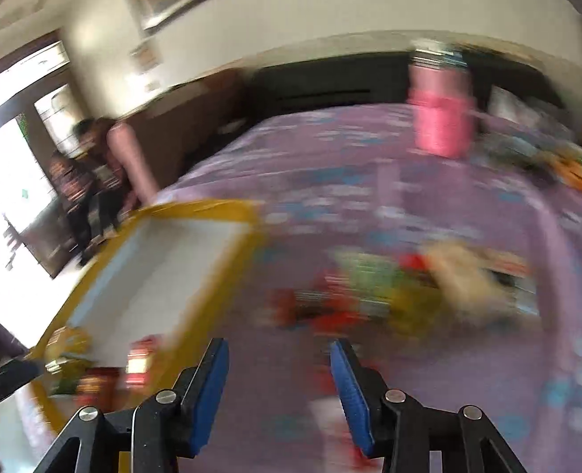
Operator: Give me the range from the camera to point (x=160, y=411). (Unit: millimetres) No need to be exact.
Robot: about 60 mm
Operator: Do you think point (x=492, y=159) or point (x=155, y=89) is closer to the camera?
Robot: point (x=492, y=159)
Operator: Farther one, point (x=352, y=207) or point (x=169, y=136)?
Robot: point (x=169, y=136)
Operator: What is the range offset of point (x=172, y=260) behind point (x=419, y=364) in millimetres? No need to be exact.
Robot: about 159 mm
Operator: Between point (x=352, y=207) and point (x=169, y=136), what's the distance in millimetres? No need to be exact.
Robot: about 1294 mm
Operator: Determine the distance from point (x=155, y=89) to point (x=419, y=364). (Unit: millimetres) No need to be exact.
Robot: about 2741 mm
